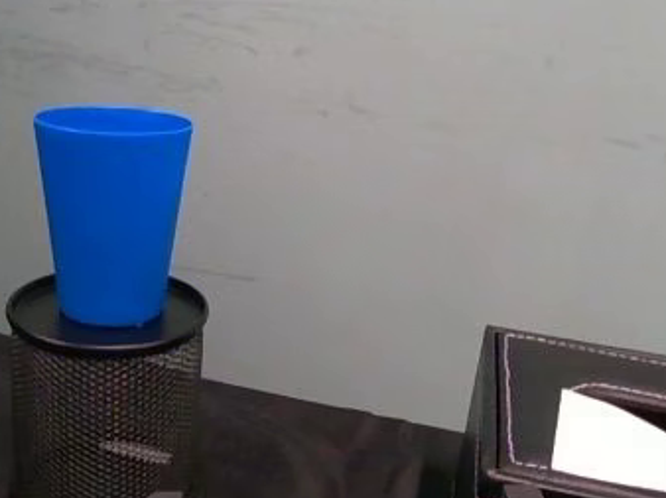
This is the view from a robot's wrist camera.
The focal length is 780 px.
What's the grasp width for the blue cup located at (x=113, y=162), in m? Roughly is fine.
0.05 metres.
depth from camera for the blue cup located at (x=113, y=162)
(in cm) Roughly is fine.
28 centimetres.
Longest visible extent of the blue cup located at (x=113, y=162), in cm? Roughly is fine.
9 centimetres.
